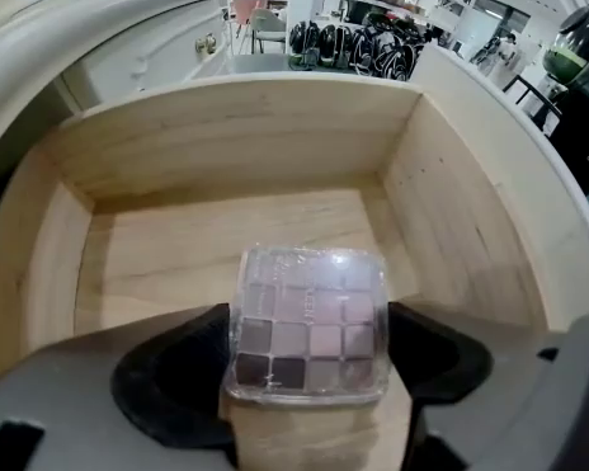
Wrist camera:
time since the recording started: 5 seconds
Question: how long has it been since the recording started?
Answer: it's been 5 seconds since the recording started.

Question: Estimate how far the point at <243, 216> lies from the eyeshadow palette located at <310, 320> in the physical scene. Measure in meters. Round it. Just the number.
Answer: 0.08

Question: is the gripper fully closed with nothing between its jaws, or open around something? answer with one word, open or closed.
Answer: open

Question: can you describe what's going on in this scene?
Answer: a gripper with black fingertips is holding a clear square makeup palette over a light wooden drawer. the drawer looks otherwise empty. behind it there's a bright room with a chair and a bunch of black items in a row.

Question: How much distance separates the camera from the point at <306, 85>? Measure in meters. Round it. Just the number.
Answer: 0.08

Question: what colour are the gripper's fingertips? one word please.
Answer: black

Question: In terms of depth, which comes first from the camera: the point at <389, 262> or the eyeshadow palette located at <310, 320>?
Answer: eyeshadow palette located at <310, 320>

